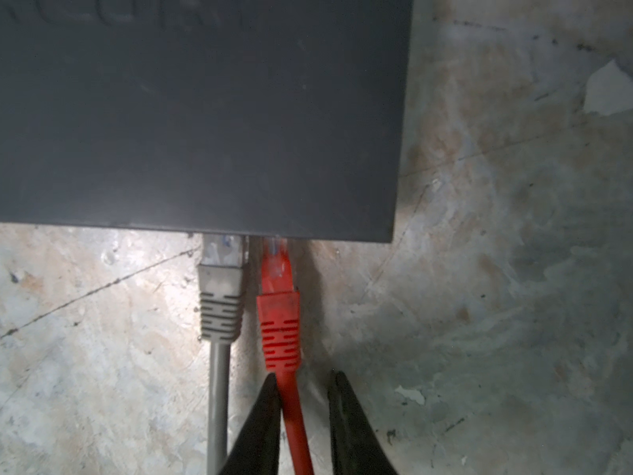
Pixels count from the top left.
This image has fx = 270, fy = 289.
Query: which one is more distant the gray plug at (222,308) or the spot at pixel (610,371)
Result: the spot at pixel (610,371)
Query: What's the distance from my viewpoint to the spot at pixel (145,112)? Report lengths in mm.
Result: 64 millimetres
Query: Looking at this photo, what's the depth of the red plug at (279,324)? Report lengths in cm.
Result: 8.3 centimetres
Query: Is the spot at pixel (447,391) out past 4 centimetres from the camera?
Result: yes
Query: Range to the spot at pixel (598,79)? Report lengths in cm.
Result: 8.6 centimetres
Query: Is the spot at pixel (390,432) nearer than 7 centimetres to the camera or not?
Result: no
